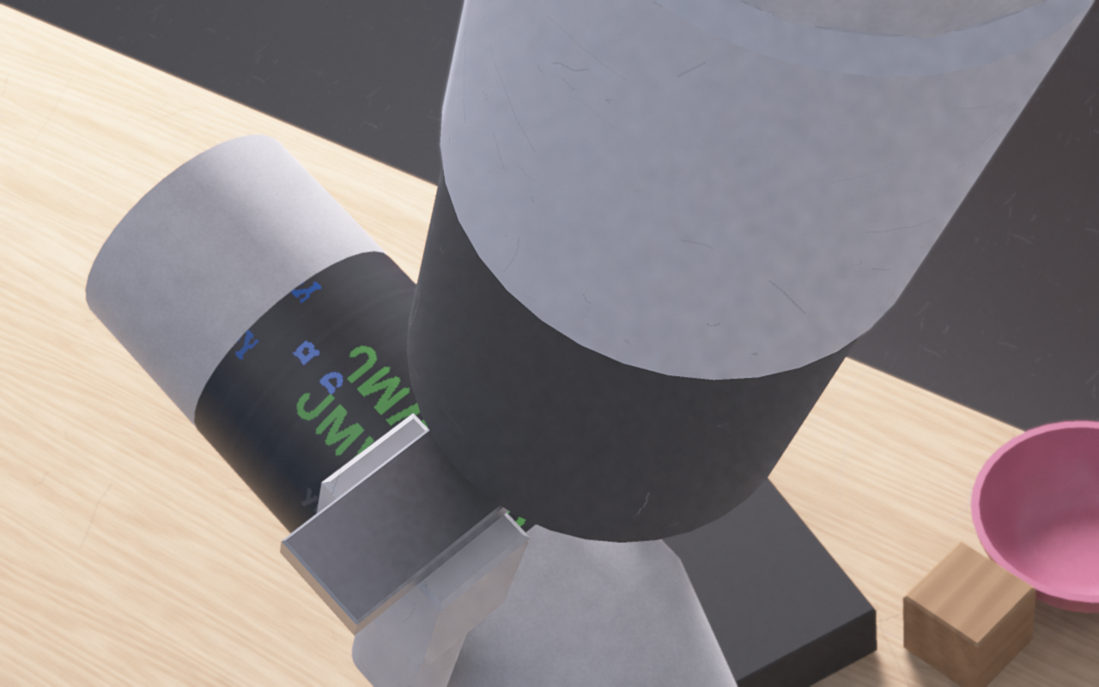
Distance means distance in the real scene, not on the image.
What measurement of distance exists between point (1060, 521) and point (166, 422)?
37.6cm

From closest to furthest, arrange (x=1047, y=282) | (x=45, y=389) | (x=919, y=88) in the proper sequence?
(x=919, y=88) < (x=45, y=389) < (x=1047, y=282)

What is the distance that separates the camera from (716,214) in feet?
0.76

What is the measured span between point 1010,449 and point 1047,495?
26mm

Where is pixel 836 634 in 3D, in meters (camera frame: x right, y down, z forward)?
(0.102, 0.103, 0.691)

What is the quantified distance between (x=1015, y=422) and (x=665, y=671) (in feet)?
4.20

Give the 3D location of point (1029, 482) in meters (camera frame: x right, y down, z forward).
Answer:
(0.182, 0.053, 0.739)

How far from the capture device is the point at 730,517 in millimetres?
730

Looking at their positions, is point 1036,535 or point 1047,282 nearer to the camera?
point 1036,535

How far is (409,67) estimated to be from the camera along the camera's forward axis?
207.9cm

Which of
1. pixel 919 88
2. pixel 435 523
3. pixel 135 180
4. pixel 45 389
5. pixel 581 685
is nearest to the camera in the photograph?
pixel 919 88

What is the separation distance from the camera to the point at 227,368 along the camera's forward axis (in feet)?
1.40

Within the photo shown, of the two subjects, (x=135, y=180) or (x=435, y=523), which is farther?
(x=135, y=180)

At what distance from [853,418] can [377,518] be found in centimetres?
49.3

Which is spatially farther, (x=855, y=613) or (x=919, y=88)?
(x=855, y=613)

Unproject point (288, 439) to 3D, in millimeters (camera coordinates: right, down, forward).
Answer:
(-57, 21, 422)

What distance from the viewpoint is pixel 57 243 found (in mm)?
933

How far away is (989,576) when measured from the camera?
27.09 inches

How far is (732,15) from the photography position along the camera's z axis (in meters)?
0.20

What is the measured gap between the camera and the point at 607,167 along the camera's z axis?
233mm

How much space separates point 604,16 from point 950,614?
50.2cm

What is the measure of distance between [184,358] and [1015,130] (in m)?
1.56

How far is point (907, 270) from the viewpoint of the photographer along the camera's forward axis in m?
0.26
